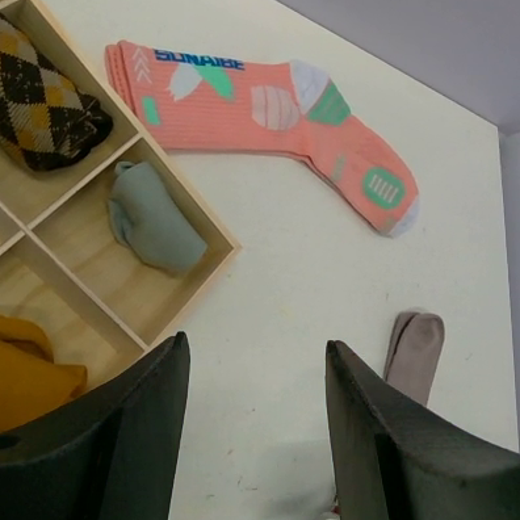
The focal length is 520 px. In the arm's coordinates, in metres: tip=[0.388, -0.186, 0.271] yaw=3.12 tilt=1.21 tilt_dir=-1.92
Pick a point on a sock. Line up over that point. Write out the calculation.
Sock: pixel (197, 101)
Spot straight below the gripper: (42, 370)
Error right in the image ≈ 0.108 m
Error up in the image ≈ 0.232 m
Image right, in the arm's axes = (cos(yaw), sin(yaw)) = (cos(3.12), sin(3.12)) = (-1.000, 0.022)
Image up, in the arm's axes = (-sin(yaw), cos(yaw)) = (-0.022, -1.000)
Move = error right × image right + error up × image up = 0.108 × (-1.000, 0.022) + 0.232 × (-0.022, -1.000) = (-0.113, -0.230) m
New position = tip + move = (0.388, -0.186) + (-0.113, -0.230) = (0.275, -0.416) m
Length of the move = √((-0.113)² + (-0.230)²) = 0.256 m
Lined up before the move (within 0.02 m)? 0.256 ≥ 0.02, so no
